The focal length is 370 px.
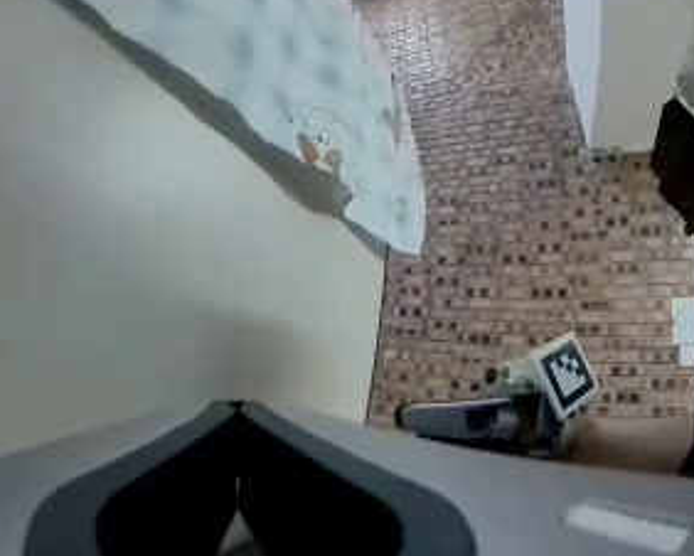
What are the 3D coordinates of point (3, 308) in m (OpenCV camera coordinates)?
(-0.183, 0.025, 0.148)

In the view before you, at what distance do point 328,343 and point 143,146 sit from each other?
329 mm

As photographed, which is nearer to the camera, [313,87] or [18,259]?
[18,259]

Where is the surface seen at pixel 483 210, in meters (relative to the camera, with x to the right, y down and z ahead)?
(0.841, -0.392, 2.290)

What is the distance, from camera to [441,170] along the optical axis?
2.450 m

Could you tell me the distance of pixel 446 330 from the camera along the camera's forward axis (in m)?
2.200

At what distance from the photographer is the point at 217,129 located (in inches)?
11.78

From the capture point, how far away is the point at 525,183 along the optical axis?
2.224 m

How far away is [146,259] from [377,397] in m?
2.134

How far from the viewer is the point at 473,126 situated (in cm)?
242.8

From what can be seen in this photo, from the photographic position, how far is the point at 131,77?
21.5cm

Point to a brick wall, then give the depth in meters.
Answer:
(530,207), 2.179 meters

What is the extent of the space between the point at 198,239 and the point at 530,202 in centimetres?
229.1

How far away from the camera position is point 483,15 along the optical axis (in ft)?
8.435

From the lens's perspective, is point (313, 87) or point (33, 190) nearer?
point (33, 190)

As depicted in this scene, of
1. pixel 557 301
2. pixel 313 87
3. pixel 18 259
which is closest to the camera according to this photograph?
pixel 18 259

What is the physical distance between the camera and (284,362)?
1.288 feet

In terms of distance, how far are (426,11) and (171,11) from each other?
3.406 m
